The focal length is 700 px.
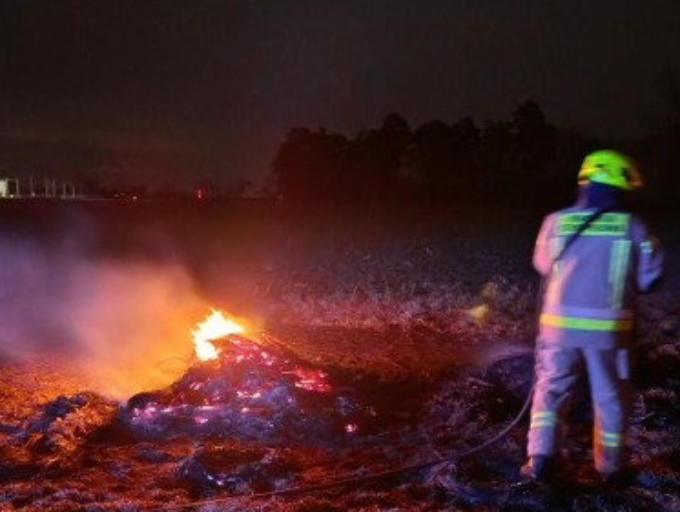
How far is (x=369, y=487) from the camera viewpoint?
16.3ft

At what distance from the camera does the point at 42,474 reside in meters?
5.35

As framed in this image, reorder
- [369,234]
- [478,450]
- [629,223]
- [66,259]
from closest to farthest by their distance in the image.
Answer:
[629,223] < [478,450] < [66,259] < [369,234]

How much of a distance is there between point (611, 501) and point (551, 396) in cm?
79

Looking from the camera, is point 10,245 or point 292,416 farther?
point 10,245

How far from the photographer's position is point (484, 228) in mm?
29035

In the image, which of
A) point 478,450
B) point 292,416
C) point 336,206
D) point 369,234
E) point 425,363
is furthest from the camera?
point 336,206

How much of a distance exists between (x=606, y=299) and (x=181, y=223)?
28414 mm

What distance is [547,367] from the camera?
4811 millimetres

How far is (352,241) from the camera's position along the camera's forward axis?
78.2 ft

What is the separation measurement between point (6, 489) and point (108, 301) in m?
8.12

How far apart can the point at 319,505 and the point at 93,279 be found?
12389 mm

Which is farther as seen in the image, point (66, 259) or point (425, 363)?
point (66, 259)

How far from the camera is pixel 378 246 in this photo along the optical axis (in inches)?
859

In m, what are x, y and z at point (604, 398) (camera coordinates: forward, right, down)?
(4.65, 1.80, 0.97)

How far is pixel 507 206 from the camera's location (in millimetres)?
43586

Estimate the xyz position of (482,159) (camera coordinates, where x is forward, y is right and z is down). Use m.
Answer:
(54.17, 10.88, -7.28)

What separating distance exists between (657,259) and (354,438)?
3004mm

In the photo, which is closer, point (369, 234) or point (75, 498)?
point (75, 498)

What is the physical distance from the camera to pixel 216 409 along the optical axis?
6557 millimetres

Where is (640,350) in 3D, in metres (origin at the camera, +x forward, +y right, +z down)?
(7.68, 3.36, 1.06)

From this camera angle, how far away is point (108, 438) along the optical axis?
622 centimetres

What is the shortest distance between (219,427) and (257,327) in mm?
4728
